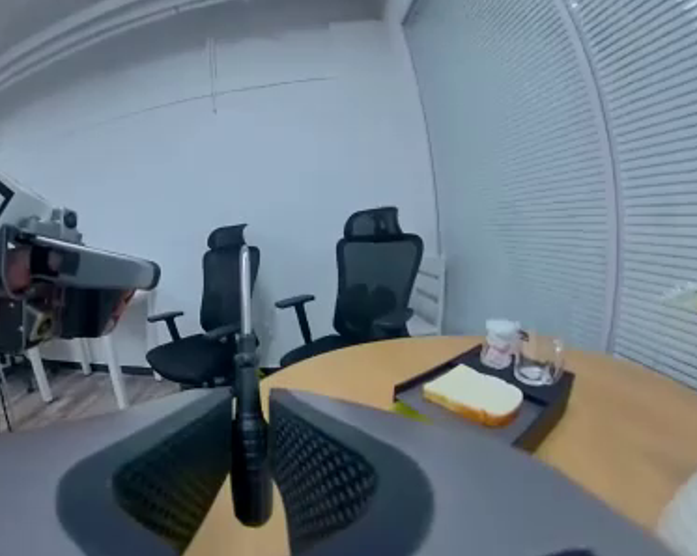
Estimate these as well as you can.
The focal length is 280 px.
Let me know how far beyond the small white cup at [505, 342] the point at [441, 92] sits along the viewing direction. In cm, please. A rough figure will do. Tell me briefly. Approximately 88 centimeters.
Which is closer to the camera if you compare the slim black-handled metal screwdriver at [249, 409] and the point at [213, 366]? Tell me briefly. Going with the slim black-handled metal screwdriver at [249, 409].
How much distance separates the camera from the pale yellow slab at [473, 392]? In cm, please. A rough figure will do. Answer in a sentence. I'd say 44 centimeters.
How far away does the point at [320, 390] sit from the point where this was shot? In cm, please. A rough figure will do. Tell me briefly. Estimated at 59 centimeters.
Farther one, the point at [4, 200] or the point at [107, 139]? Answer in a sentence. The point at [107, 139] is more distant.
